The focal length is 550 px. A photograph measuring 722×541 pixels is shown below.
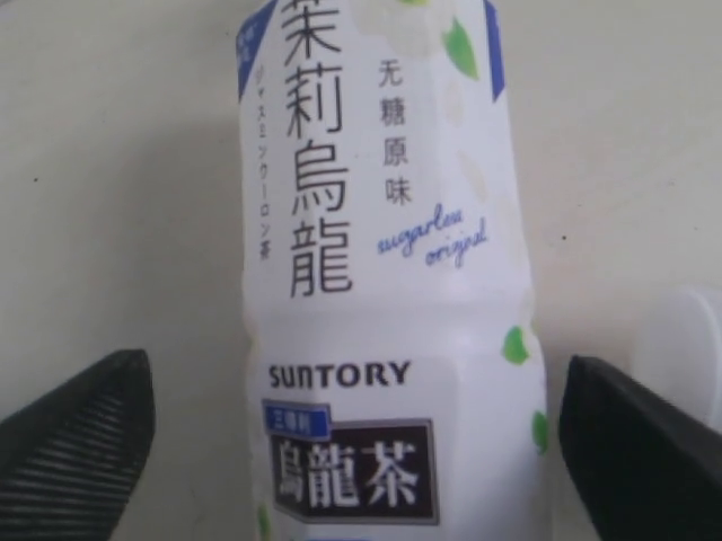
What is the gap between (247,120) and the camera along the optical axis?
0.119 m

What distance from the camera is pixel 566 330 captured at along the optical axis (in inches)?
6.09

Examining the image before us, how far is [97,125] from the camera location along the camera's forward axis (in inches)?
6.82

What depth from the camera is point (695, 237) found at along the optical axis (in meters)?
0.155

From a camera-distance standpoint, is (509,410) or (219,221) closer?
(509,410)

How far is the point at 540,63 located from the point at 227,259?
0.109m

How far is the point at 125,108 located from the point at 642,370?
0.525 ft

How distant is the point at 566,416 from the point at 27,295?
0.154m

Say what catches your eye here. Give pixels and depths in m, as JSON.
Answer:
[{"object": "Suntory bottle", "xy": [384, 282], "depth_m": 0.097}]

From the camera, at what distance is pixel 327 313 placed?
0.097 meters

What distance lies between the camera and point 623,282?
15.5 cm

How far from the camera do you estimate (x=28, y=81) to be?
17.7 cm

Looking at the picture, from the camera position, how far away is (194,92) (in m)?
0.172

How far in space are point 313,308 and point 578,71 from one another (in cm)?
11.4

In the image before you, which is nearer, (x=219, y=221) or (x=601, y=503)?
(x=601, y=503)

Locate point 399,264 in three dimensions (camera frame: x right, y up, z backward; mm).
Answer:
(7, -3, -97)

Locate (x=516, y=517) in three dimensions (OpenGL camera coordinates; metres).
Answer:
(0.027, -0.047, -0.097)

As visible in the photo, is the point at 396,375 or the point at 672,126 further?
the point at 672,126
